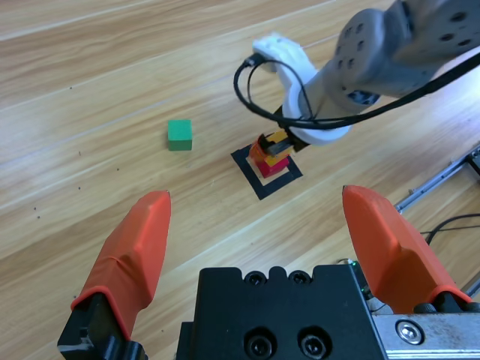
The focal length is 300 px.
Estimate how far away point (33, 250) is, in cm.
43.8
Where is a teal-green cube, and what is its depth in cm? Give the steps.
Position in the image: (181, 136)
Edge pixels: (180, 120), (180, 150)
Apparent span = 150 - 120 = 30 px
Actual span ≈ 5.2 cm
Distance = focal length * actual span / apparent span = 300 * 5.2 / 30 = 52.0 cm
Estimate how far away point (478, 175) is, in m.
0.64
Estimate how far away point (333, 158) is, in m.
0.59
